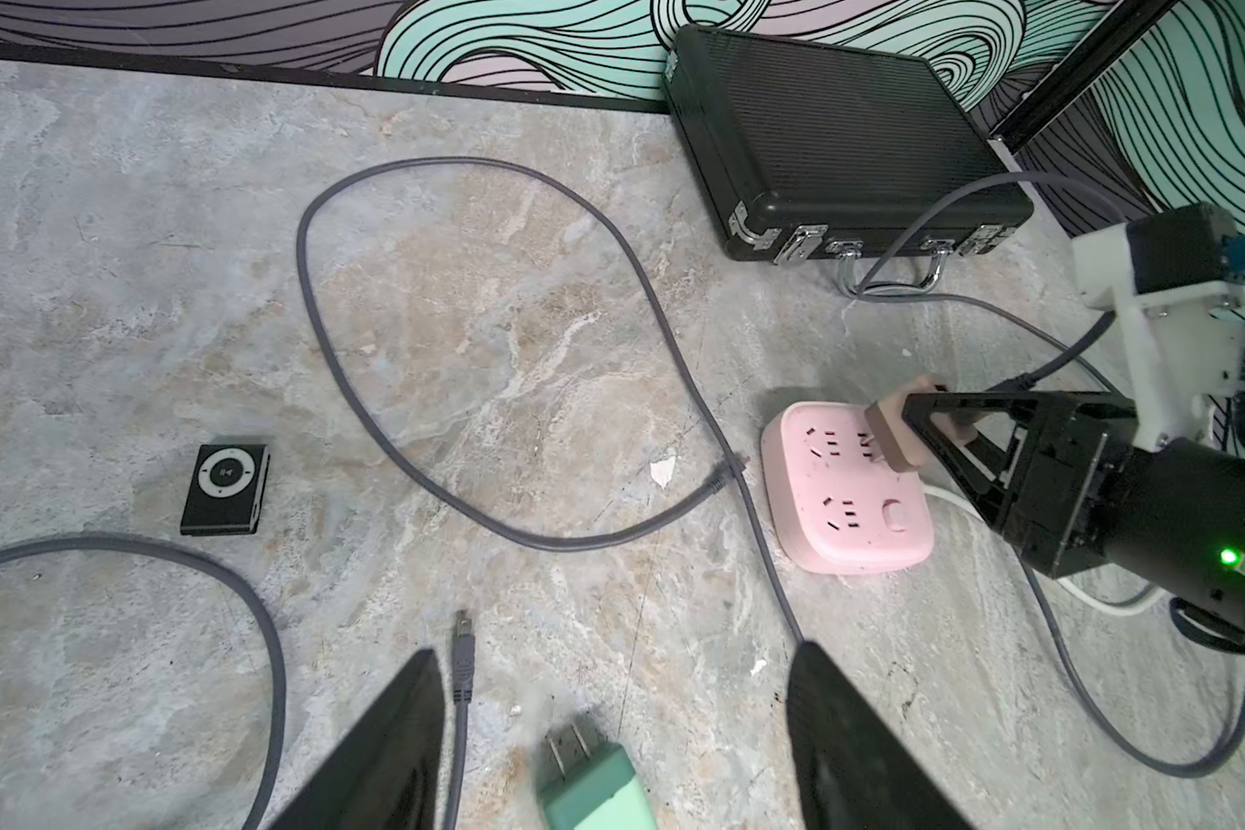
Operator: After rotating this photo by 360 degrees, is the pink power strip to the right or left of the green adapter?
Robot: right
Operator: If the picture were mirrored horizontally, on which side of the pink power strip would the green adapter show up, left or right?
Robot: right
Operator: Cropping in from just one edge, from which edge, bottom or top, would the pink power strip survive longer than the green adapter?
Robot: bottom
